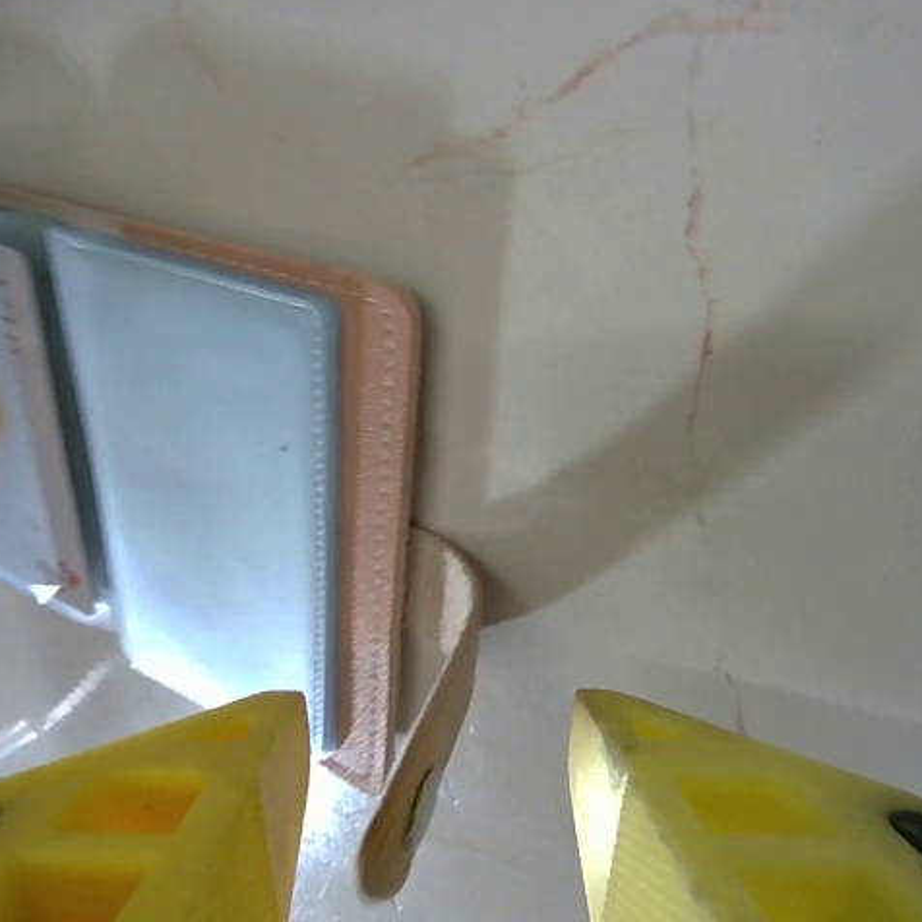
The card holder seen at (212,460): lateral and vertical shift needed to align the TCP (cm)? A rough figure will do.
4 cm to the left, 1 cm up
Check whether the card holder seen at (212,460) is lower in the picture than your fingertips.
no
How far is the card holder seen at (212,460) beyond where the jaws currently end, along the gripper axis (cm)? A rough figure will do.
5 cm
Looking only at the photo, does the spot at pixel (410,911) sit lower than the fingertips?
yes
